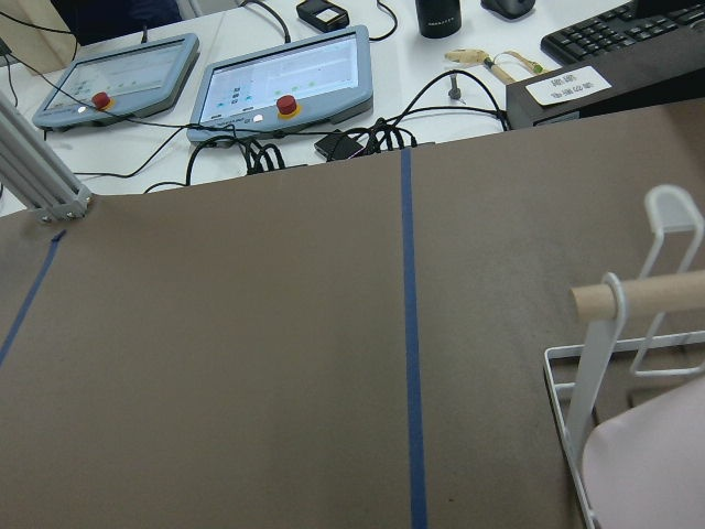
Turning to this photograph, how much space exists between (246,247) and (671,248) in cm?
36.7

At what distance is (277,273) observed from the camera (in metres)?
0.47

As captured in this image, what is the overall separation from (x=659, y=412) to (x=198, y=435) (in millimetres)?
312

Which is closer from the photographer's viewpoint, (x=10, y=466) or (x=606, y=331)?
(x=606, y=331)

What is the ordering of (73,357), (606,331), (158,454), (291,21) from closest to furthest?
(606,331)
(158,454)
(73,357)
(291,21)

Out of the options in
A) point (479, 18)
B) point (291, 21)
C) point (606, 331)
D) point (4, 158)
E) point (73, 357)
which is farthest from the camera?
point (291, 21)

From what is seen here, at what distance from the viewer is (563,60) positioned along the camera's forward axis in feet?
2.35

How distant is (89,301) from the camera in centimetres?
50.7

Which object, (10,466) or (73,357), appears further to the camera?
(73,357)

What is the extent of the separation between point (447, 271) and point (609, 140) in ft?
0.67

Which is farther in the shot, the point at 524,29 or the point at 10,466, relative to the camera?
the point at 524,29

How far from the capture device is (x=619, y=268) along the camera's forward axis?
391mm

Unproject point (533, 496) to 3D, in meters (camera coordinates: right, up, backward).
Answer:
(0.110, -0.143, -0.311)

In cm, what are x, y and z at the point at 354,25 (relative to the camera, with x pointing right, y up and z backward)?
(0.1, 43.3, -93.2)

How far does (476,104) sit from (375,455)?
0.53m

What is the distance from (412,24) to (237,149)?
383 mm

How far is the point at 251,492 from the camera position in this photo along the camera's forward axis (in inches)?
13.92

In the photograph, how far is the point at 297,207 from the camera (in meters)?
0.52

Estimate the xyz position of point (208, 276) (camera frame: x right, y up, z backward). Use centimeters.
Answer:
(-13.9, -1.3, -49.0)

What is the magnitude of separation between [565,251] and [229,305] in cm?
29.1

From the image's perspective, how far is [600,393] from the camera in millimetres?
335

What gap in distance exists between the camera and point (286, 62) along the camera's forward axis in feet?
2.79

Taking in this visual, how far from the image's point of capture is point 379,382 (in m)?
0.38
